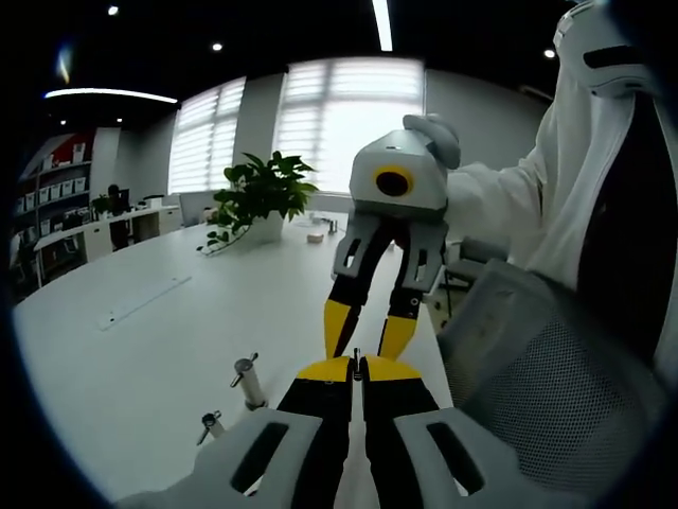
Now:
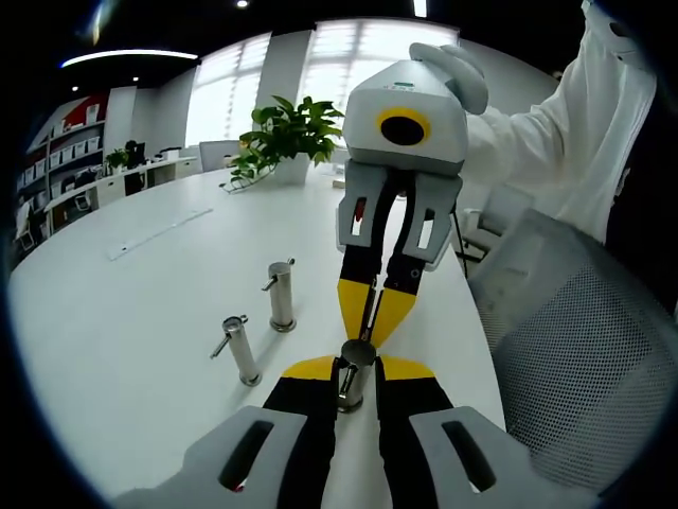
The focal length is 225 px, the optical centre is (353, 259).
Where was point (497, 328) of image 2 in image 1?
[465, 385]
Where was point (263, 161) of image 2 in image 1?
[236, 223]
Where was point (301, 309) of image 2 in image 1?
[275, 388]
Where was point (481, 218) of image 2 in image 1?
[463, 248]
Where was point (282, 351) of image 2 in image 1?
hidden
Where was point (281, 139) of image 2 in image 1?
[252, 199]
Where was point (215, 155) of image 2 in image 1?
[196, 207]
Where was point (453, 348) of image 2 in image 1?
hidden
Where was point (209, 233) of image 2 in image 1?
[188, 306]
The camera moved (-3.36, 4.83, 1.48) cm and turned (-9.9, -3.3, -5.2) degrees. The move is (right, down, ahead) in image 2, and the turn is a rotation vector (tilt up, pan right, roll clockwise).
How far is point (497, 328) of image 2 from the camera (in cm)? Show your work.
Same point in image 1: (465, 385)
Lens distortion: too large to triangulate
Depth by eye: about 25.4 cm
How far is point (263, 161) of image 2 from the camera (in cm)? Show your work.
Same point in image 1: (236, 223)
Lens distortion: too large to triangulate
Depth by eye: about 68.1 cm
